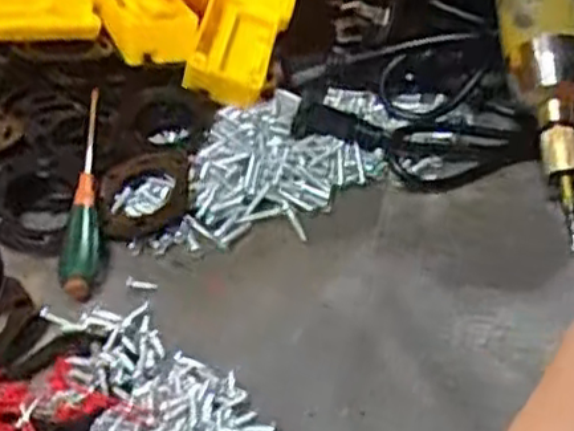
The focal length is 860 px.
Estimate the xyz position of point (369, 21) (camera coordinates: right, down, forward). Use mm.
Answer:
(49, -115, 520)

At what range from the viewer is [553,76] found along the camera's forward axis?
1.363ft

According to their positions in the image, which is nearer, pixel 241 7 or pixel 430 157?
pixel 430 157

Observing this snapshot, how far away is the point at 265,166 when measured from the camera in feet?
1.442

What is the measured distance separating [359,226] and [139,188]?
111 mm

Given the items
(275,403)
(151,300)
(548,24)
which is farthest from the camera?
(548,24)

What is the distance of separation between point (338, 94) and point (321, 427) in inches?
8.84

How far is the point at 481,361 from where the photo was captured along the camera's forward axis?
0.348m

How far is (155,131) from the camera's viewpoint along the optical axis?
463 mm

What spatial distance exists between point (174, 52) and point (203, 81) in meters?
0.026

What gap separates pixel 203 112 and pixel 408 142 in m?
0.111

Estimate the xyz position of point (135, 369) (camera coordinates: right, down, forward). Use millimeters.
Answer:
(-59, 60, 333)

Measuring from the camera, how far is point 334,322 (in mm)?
368

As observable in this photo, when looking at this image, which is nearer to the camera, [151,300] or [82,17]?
[151,300]

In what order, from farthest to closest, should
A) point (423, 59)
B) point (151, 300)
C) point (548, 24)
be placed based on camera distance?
1. point (423, 59)
2. point (548, 24)
3. point (151, 300)

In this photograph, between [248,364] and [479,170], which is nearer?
[248,364]

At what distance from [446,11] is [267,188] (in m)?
0.186

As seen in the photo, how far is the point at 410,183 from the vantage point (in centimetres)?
44.3

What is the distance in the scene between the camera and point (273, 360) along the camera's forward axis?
346 mm

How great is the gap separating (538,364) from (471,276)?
0.056 meters

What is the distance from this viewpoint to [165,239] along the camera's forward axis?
40.2 centimetres

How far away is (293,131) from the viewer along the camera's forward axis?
44.8 centimetres

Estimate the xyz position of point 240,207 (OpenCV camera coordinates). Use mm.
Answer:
(-23, -4, 423)
